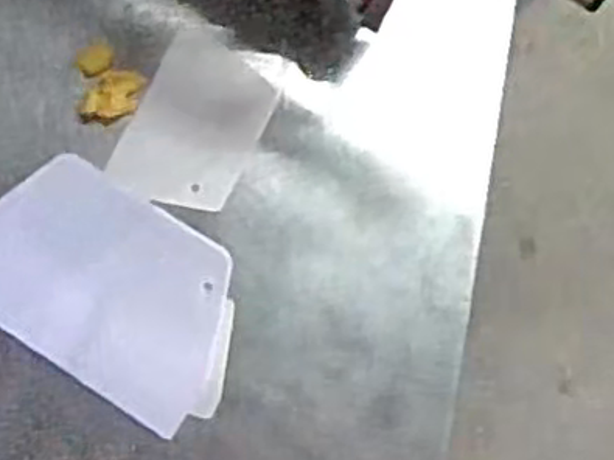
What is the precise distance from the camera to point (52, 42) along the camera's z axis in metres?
0.667

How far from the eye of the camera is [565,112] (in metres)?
1.574

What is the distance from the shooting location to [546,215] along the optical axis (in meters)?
1.556

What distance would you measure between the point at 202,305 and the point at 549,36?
42.02 inches

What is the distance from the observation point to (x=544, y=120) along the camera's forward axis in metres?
1.570

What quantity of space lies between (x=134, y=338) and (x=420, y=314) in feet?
0.602

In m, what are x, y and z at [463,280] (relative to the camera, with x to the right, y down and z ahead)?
(0.097, 0.033, 0.673)

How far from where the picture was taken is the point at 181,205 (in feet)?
2.150

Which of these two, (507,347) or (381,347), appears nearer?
(381,347)

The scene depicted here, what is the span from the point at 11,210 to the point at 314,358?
0.221 metres

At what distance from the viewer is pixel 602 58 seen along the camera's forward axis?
1586mm

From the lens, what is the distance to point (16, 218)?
64.0 cm

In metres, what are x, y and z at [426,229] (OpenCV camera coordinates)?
(0.074, 0.000, 0.677)

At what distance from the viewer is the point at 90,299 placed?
25.29 inches

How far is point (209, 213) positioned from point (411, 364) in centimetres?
16.1

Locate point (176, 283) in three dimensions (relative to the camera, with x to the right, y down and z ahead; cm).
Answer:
(-8.5, 3.5, 64.6)

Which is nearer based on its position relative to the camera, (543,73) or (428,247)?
(428,247)

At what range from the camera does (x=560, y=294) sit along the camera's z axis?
154.7cm

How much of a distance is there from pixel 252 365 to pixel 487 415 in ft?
3.005

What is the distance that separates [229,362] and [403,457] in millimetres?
125

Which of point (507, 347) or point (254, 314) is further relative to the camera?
point (507, 347)
